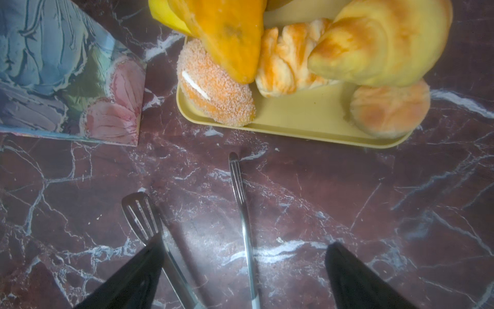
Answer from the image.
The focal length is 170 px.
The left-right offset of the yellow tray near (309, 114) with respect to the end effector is 8 cm right.
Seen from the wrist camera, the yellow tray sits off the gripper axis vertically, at 3 cm up.
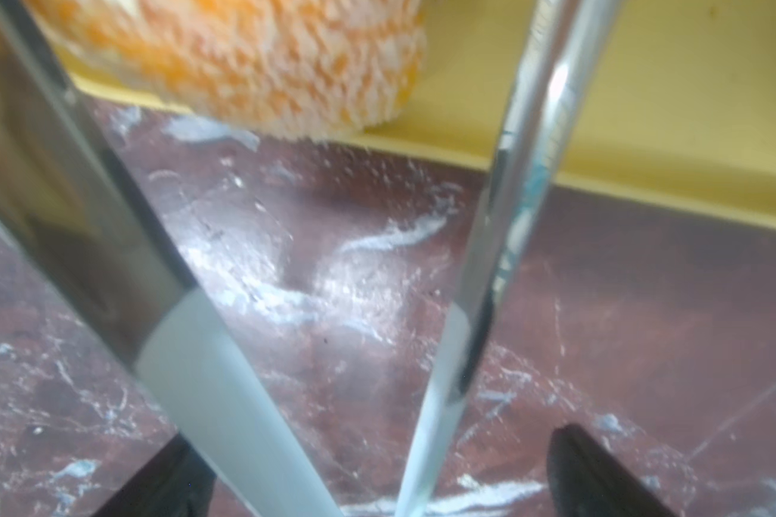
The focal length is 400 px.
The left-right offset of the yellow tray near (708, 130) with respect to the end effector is 8 cm right.
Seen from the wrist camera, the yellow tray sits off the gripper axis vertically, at 6 cm up.
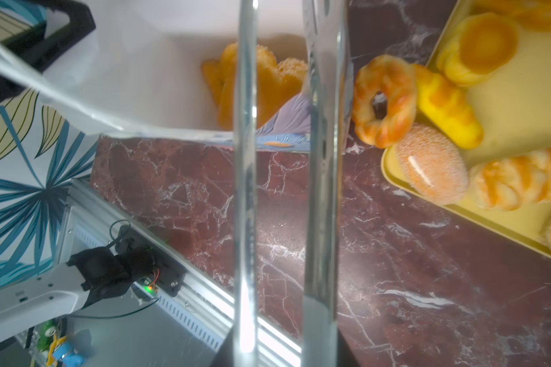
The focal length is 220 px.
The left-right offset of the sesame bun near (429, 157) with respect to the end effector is 18 cm right.
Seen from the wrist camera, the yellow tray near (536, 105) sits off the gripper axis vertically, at 6 cm up.
